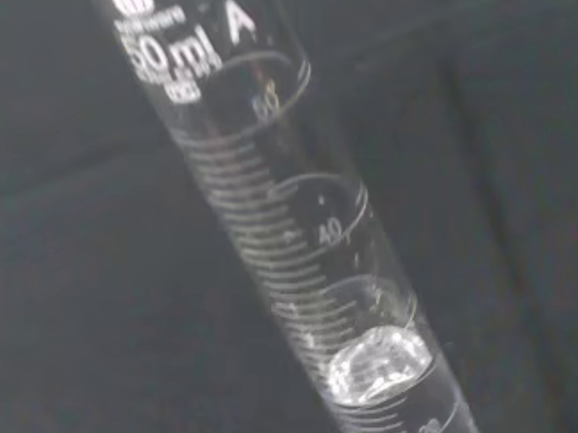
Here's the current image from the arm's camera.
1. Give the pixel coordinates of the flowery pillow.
Not found.
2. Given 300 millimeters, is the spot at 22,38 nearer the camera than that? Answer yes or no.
No.
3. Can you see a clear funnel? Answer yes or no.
No.
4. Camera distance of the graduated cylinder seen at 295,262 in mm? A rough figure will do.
About 195 millimeters.
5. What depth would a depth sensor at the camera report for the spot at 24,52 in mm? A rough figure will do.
About 654 millimeters.
